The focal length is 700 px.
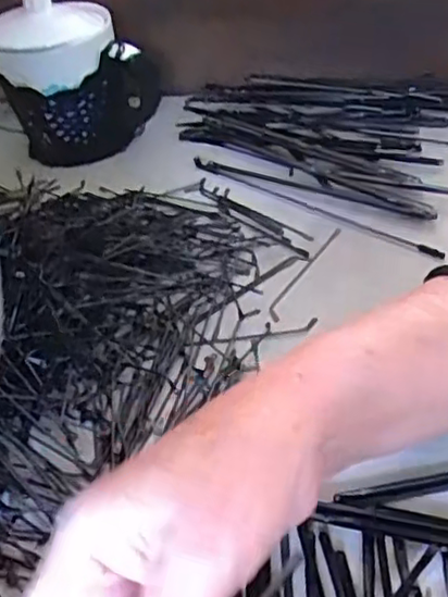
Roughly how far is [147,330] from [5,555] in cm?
13.1

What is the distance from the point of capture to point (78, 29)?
0.497 m

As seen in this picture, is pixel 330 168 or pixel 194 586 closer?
pixel 194 586

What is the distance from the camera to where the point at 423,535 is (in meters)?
0.275

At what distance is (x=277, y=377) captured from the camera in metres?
0.231

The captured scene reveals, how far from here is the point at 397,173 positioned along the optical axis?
1.498 feet

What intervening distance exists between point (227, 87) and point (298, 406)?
1.337 feet

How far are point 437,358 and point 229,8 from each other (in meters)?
0.396

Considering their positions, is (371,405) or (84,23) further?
(84,23)

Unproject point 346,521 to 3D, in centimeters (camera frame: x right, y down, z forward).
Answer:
(5.0, 9.0, 28.6)

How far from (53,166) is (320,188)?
210 millimetres

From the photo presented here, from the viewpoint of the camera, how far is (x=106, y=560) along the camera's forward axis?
8.17 inches

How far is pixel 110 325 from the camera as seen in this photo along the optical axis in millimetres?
377

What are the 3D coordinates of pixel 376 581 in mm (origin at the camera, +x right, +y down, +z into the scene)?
(59, 108, 270)

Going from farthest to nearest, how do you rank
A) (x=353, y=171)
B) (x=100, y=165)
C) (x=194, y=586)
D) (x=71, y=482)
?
(x=100, y=165) → (x=353, y=171) → (x=71, y=482) → (x=194, y=586)

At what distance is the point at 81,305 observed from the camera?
37.4 cm

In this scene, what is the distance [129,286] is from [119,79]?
18.7 centimetres

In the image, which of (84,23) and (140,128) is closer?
(84,23)

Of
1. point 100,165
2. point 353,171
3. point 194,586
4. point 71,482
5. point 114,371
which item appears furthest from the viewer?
point 100,165

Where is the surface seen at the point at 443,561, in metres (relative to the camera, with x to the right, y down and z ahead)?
(0.085, 0.101, 0.271)

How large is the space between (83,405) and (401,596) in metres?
0.176

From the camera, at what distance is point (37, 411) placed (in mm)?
343

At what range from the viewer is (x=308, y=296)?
396 millimetres
